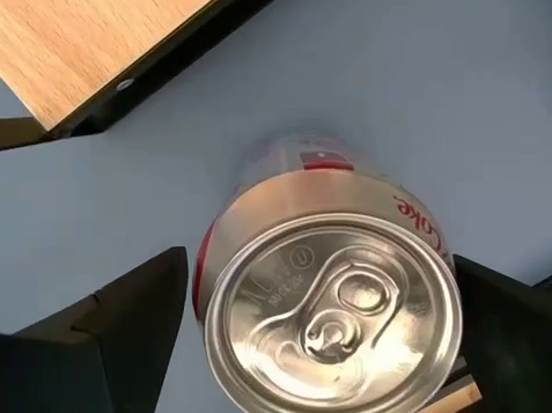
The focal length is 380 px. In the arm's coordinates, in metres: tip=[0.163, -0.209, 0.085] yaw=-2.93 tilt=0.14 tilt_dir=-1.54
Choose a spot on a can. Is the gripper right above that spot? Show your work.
Can: at (329, 307)
Where the gripper would land: (319, 270)
Gap right in the image ~ -0.001 m
Gap up in the image ~ 0.001 m
Image right, in the arm's axes = (cos(yaw), sin(yaw)) = (cos(-2.93), sin(-2.93)) = (-0.978, -0.210)
Image up, in the arm's axes = (-sin(yaw), cos(yaw)) = (0.210, -0.978)
Move = gap right * image right + gap up * image up = -0.001 * (-0.978, -0.210) + 0.001 * (0.210, -0.978) = (0.001, -0.001) m
Goal = tip + move = (0.163, -0.209) + (0.001, -0.001) = (0.164, -0.210) m
Length of the move = sqrt(0.001**2 + (-0.001)**2) = 0.001 m
Lined up (within 0.02 m)? 0.001 < 0.02, so yes
